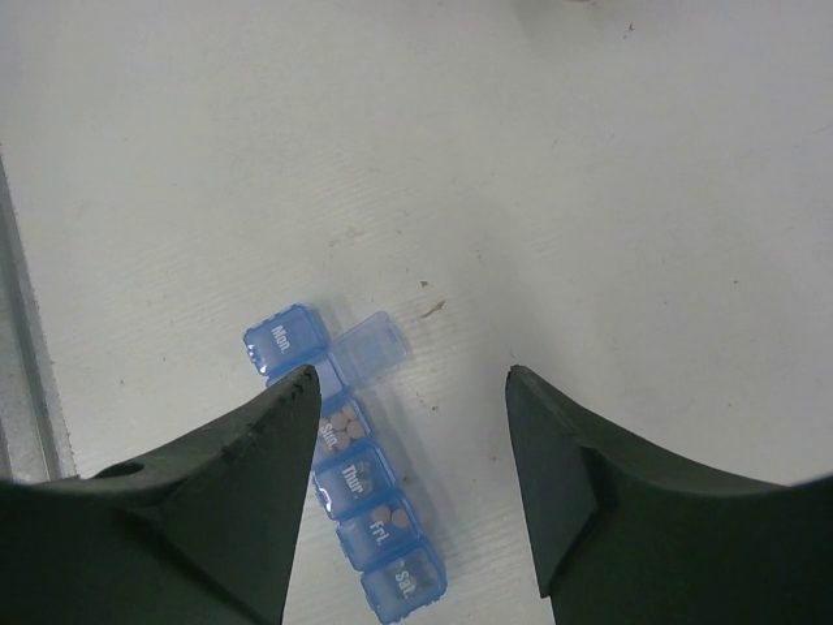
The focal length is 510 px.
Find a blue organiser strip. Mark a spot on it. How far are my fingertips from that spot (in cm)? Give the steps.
Where the fingertips would meet: at (413, 376), depth ≈ 14.9 cm
Blue organiser strip: at (385, 546), depth ≈ 25.7 cm
Forward = object depth - fingertip depth = 25.7 - 14.9 = 10.8 cm
Right of the fingertips ≈ -1.5 cm
Down from the fingertips ≈ 10.0 cm
Total distance = √(forward² + right² + down²) = √(10.8² + (-1.5)² + 10.0²) = 14.8 cm
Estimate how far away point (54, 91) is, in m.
0.334
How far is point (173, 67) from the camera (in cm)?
33.1
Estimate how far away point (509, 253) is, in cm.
29.9
